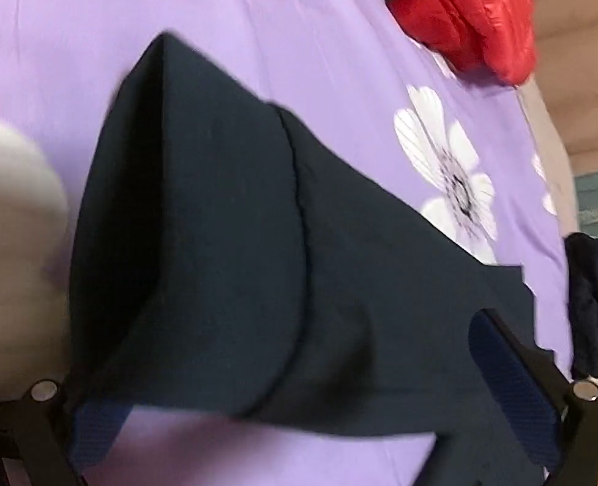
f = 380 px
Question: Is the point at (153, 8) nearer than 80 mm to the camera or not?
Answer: nope

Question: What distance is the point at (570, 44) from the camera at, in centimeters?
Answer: The point at (570, 44) sits about 98.1 cm away.

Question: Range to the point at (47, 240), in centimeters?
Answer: 8.6 cm, roughly.

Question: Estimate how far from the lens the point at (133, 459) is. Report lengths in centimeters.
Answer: Its depth is about 8.9 cm.

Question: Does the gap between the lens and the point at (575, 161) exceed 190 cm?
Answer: nope

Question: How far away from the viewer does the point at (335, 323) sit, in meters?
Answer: 0.145 m.

